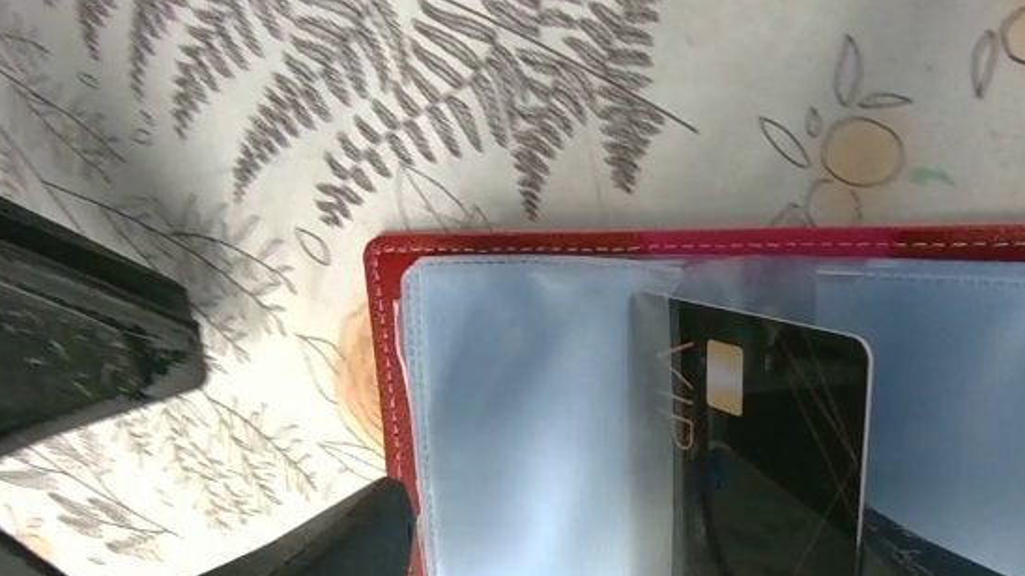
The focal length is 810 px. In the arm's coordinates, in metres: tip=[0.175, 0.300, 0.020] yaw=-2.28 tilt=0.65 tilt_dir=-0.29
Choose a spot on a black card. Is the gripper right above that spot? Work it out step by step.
Black card: at (767, 378)
Going straight down, the gripper lands at: (610, 479)
Offset right in the image ≈ 0.030 m
Offset up in the image ≈ 0.027 m
Image right, in the arm's axes = (cos(yaw), sin(yaw)) = (cos(-2.28), sin(-2.28)) = (-0.651, -0.759)
Image up, in the arm's axes = (-sin(yaw), cos(yaw)) = (0.759, -0.651)
Move = offset right × image right + offset up × image up = 0.030 × (-0.651, -0.759) + 0.027 × (0.759, -0.651) = (0.001, -0.040) m
Target = tip + move = (0.175, 0.300) + (0.001, -0.040) = (0.176, 0.260) m
Length of the move = √(0.001² + (-0.040)²) = 0.040 m
Lined up (within 0.02 m)? 0.040 ≥ 0.02, so no
